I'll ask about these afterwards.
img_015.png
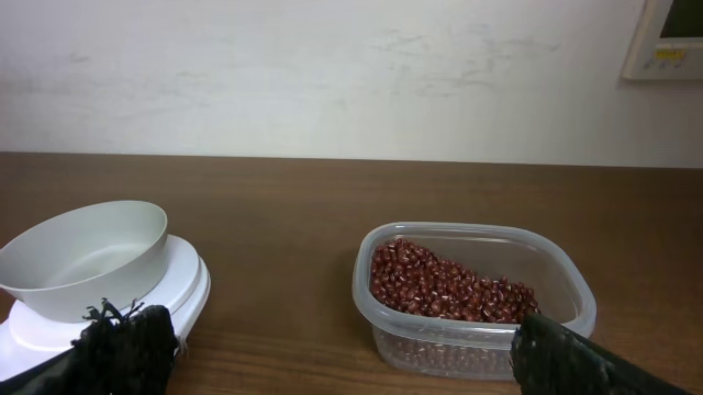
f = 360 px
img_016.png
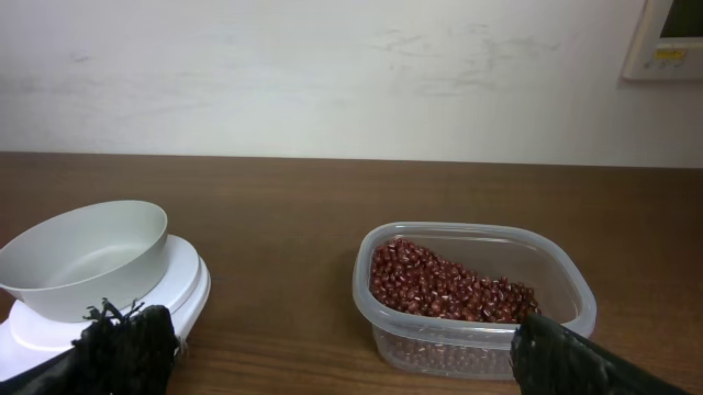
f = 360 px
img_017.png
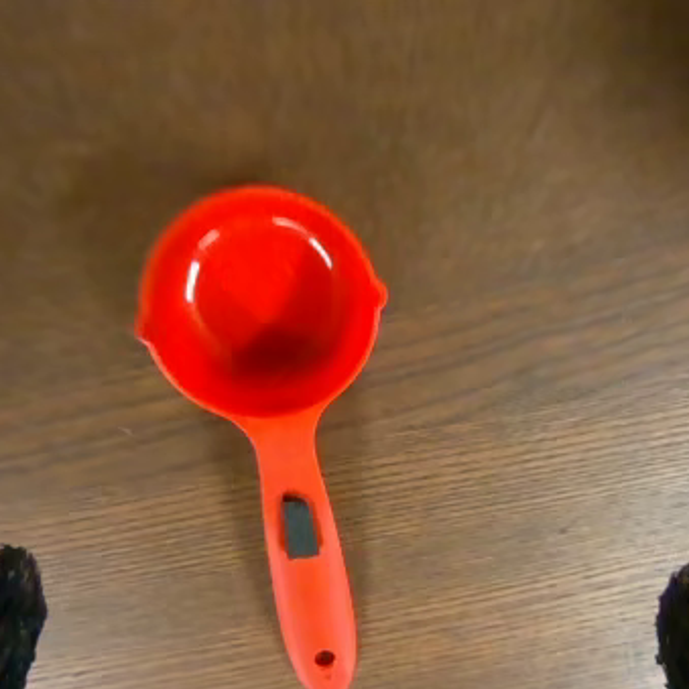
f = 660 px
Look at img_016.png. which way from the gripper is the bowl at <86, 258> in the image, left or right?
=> left
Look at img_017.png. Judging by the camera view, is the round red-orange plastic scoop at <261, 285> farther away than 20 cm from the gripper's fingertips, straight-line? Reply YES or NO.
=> NO
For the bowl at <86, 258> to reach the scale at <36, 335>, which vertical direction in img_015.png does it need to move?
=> down
